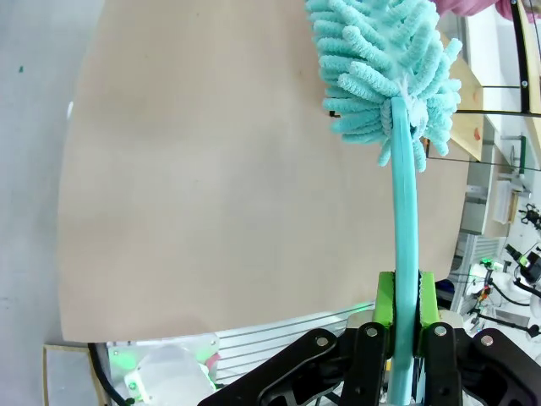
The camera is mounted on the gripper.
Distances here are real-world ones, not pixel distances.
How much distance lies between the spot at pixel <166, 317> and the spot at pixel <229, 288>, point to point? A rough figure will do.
12 centimetres

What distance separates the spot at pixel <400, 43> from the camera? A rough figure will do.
14 centimetres

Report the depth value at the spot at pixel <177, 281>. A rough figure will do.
42 centimetres

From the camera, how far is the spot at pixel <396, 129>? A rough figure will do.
13 centimetres

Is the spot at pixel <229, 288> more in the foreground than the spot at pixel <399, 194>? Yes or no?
no

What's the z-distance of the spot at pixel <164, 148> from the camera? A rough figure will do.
37 centimetres

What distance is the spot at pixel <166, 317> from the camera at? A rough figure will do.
41 centimetres

